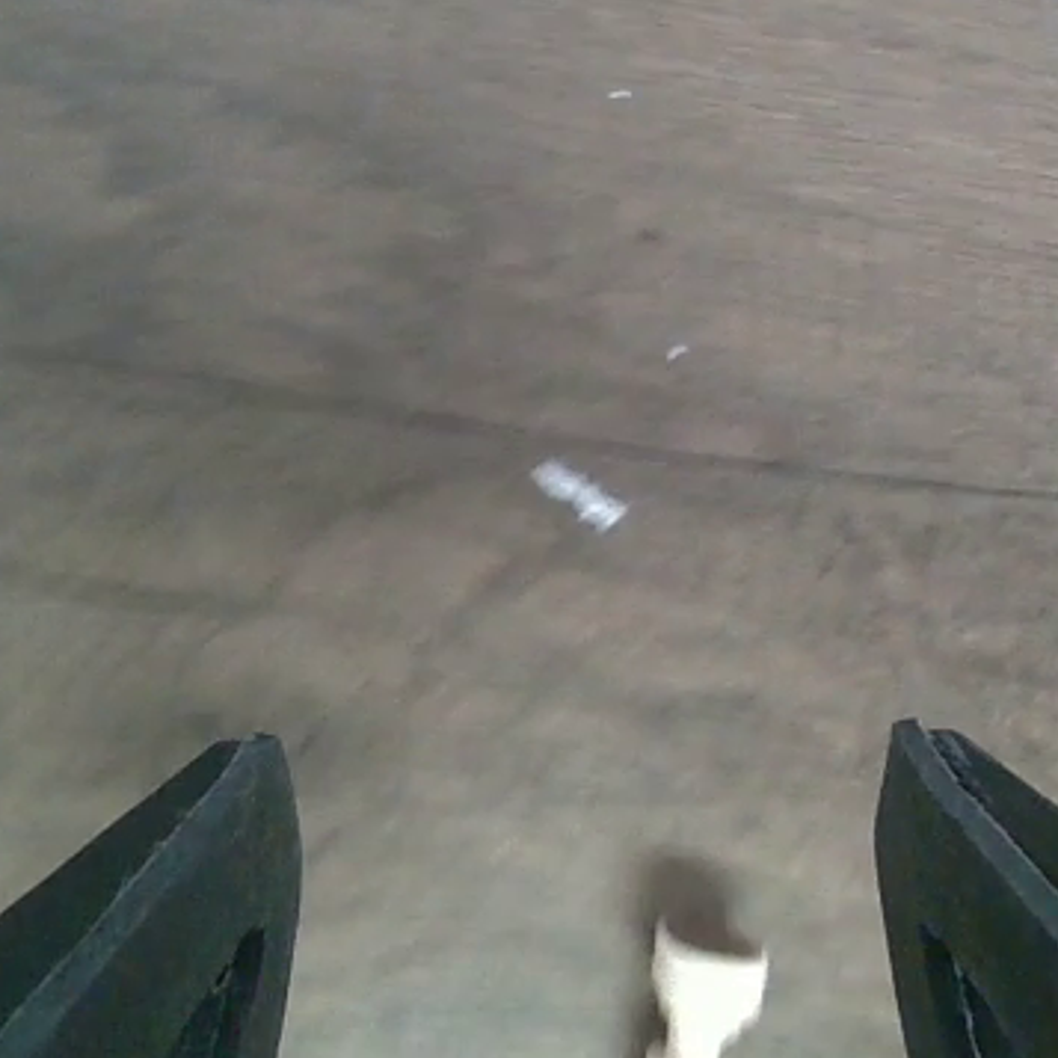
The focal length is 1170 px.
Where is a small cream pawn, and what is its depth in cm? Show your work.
Location: (706, 991)
Edges: (658, 1002), (759, 1009)
Span in pixels = √((759 − 658)² + (1009 − 1002)²) = 101 px
Real span ≈ 1.5 cm
Distance from the camera = focal length × real span ÷ span in pixels = 1170 × 1.5 ÷ 101 = 17.4 cm
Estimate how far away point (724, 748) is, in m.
0.179
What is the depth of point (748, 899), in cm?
17.5
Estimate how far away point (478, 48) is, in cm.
19.5
